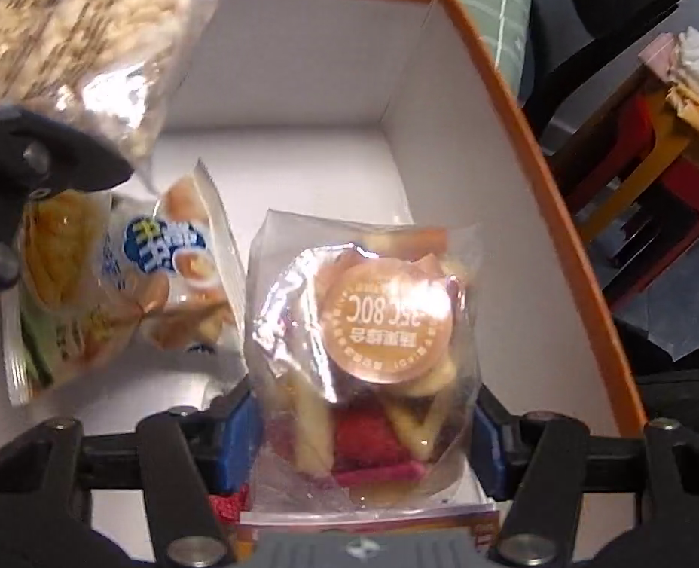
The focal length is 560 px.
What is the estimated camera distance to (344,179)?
32.1cm

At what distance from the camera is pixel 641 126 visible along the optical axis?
85.9 centimetres

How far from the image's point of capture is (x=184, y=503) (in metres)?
0.067

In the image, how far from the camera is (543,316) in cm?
20.6

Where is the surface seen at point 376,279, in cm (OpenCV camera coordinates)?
(0.6, -0.1, 12.5)

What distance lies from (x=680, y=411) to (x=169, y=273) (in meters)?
0.456

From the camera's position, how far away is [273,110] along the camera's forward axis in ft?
1.022

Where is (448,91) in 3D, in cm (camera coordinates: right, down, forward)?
(4.7, -9.2, 25.7)

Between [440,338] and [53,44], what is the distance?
0.409 ft

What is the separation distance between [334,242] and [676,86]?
2.873ft

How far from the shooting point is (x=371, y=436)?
4.71 inches

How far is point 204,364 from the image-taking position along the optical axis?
0.251 m

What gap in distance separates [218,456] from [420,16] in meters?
0.248

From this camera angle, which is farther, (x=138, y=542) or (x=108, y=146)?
(x=138, y=542)

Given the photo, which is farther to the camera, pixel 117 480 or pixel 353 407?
pixel 353 407

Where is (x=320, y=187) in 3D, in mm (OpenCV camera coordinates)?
(-17, -54, 315)

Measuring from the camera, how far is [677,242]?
96.5 centimetres

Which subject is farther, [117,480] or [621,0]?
[621,0]

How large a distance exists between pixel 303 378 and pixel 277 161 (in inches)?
8.57

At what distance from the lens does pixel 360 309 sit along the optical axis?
0.123m

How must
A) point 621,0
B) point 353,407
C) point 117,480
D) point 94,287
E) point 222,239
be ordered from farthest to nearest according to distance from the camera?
1. point 621,0
2. point 222,239
3. point 94,287
4. point 353,407
5. point 117,480

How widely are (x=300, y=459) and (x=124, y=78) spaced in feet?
0.335

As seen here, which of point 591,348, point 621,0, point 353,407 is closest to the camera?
point 353,407
